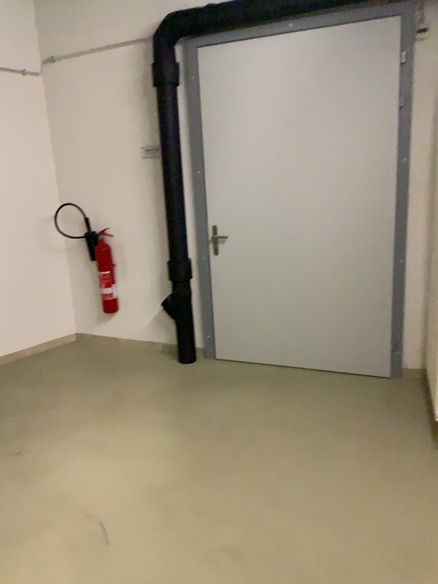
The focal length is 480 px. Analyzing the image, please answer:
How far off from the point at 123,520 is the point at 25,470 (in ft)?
2.45

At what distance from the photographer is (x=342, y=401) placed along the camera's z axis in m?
3.10

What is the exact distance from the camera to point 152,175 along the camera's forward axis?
3.90m

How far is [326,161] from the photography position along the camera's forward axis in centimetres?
323

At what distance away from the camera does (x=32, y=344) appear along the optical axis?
4.27 meters

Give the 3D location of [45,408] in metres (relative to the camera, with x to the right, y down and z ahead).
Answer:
(-1.16, 0.82, 3.25)

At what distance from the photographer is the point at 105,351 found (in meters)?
4.24

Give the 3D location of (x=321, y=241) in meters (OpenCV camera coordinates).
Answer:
(0.72, -0.30, 3.38)

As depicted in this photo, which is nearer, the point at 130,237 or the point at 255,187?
the point at 255,187

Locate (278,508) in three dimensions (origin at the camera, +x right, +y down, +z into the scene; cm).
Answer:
(27, 99, 215)

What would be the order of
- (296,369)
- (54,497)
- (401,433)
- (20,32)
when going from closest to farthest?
1. (54,497)
2. (401,433)
3. (296,369)
4. (20,32)

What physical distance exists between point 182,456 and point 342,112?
232 centimetres

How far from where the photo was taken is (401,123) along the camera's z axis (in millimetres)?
3004

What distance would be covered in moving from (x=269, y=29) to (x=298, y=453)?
8.63 ft

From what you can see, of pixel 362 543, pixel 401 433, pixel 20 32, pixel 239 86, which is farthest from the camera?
pixel 20 32

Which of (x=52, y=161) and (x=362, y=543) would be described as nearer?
(x=362, y=543)

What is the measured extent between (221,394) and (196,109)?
2.05 meters

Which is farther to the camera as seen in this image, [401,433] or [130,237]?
[130,237]

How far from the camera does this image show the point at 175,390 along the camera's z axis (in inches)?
135

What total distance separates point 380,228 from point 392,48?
3.58ft

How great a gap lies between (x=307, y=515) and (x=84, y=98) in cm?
350

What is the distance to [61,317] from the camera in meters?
4.48

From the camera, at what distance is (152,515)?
7.09 ft
